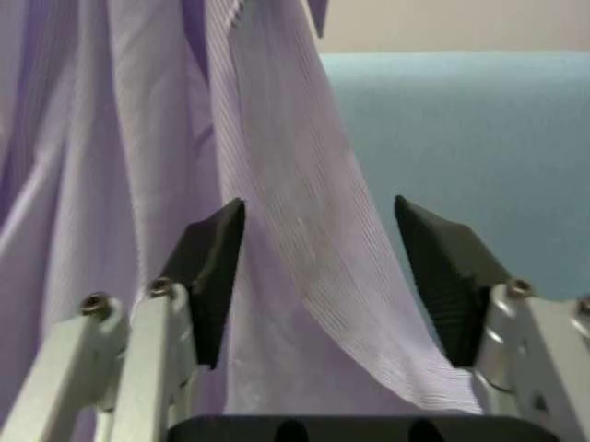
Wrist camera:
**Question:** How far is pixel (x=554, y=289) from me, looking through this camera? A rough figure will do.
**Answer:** about 44 centimeters

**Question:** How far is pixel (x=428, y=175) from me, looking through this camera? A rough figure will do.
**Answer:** about 48 centimeters

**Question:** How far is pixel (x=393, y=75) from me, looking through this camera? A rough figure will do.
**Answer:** about 48 centimeters

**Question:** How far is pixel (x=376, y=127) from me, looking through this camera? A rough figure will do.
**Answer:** about 49 centimeters

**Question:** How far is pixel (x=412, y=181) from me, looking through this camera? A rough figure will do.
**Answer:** about 49 centimeters

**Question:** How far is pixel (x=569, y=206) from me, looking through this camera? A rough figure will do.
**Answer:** about 41 centimeters

